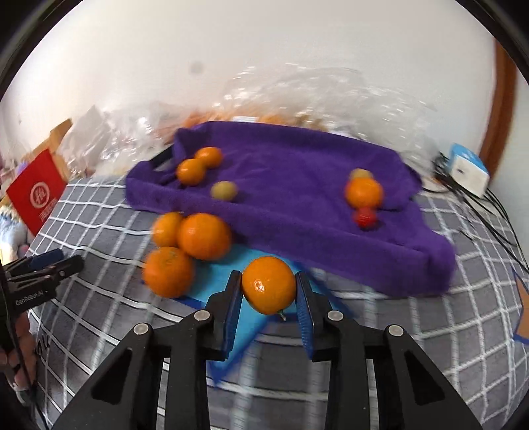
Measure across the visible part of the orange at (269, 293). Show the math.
Actual size ≈ 3.2 cm
Edges: (265, 256), (272, 315)
Size in pixels = √((272 − 265)² + (315 − 256)²) = 59 px
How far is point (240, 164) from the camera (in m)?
0.27
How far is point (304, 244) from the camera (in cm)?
15.2
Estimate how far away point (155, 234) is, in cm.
16.0
